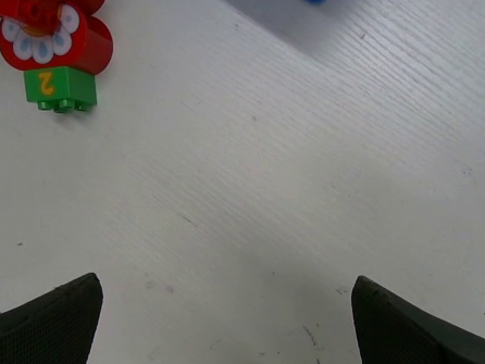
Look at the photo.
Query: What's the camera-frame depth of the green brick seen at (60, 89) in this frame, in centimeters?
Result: 26.0 centimeters
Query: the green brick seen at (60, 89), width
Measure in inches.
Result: 1.0 inches
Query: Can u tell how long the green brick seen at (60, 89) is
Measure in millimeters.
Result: 42 millimeters
